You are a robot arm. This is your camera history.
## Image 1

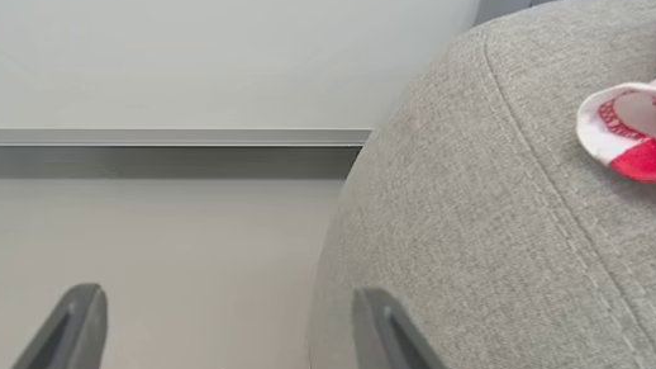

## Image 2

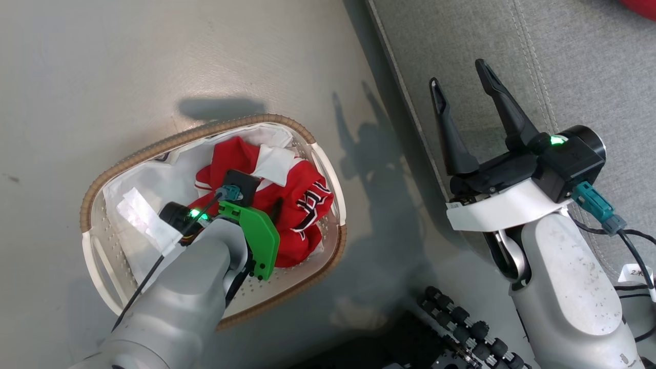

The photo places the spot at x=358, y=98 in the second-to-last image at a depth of 59.8 cm.
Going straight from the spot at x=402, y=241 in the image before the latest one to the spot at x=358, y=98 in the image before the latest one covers 36.9 cm.
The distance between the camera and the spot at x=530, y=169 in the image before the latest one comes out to 21.1 cm.
